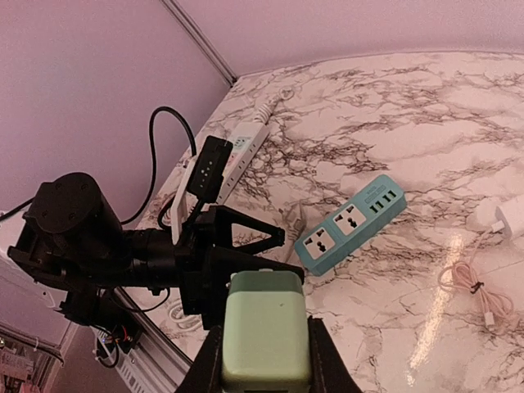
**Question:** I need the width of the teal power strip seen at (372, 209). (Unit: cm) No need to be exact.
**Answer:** Around 5 centimetres across.

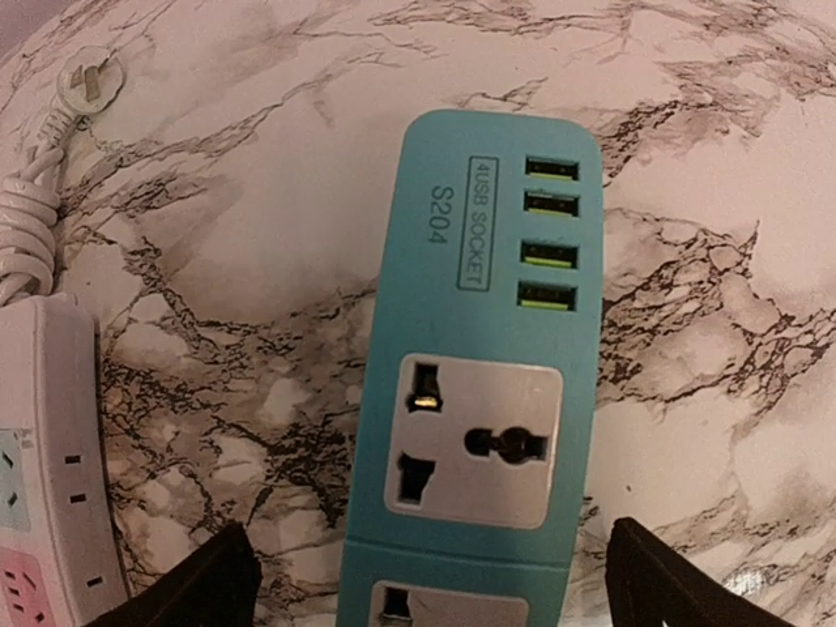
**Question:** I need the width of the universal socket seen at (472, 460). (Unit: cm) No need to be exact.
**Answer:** Around 3 centimetres across.

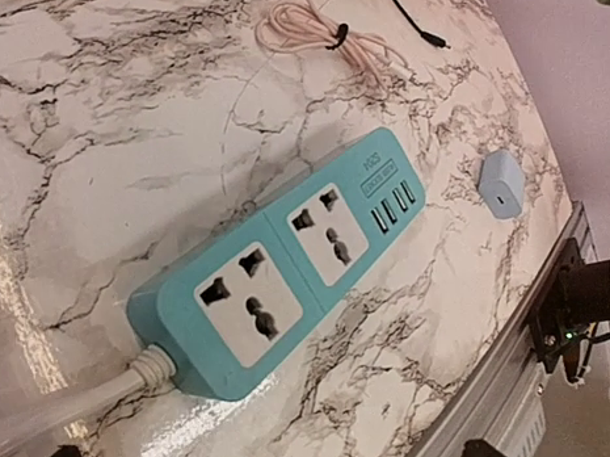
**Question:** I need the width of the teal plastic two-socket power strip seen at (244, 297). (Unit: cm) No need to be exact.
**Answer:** Around 5 centimetres across.

